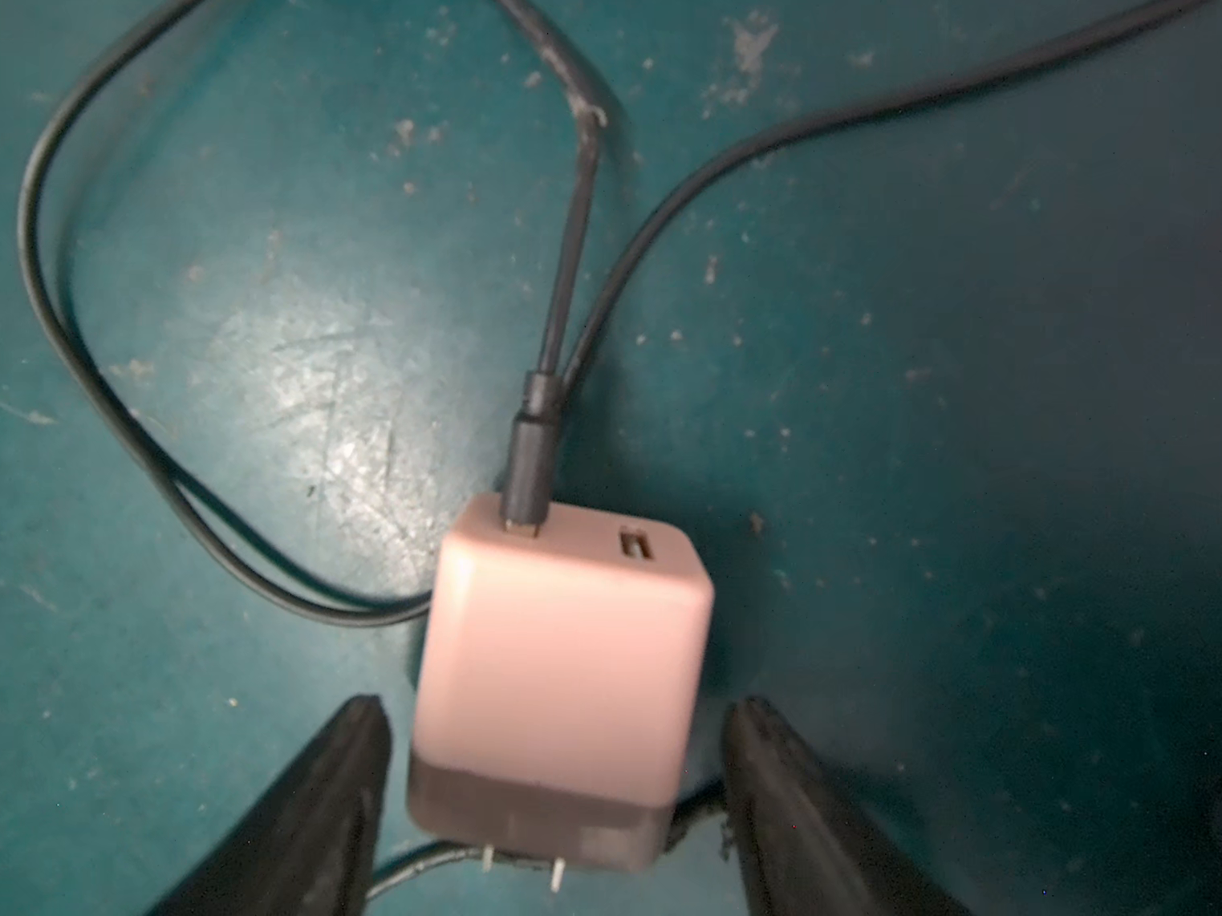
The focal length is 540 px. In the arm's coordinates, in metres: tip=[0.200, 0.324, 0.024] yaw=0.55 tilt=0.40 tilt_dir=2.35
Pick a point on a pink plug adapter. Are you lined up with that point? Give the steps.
Pink plug adapter: pixel (566, 633)
Where the gripper would land: (545, 731)
Offset right in the picture ≈ 0.004 m
Offset up in the picture ≈ 0.024 m
Picture right, in the arm's axes = (cos(yaw), sin(yaw)) = (cos(0.55), sin(0.55)) = (0.853, 0.523)
Picture up, in the arm's axes = (-sin(yaw), cos(yaw)) = (-0.523, 0.853)
Move = offset right · picture right + offset up · picture up = 0.004 · (0.853, 0.523) + 0.024 · (-0.523, 0.853) = (-0.009, 0.023) m
New position = tip + move = (0.200, 0.324) + (-0.009, 0.023) = (0.191, 0.347) m
Length of the move = √((-0.009)² + 0.023²) = 0.025 m
Lined up (within 0.02 m)? 0.025 ≥ 0.02, so no
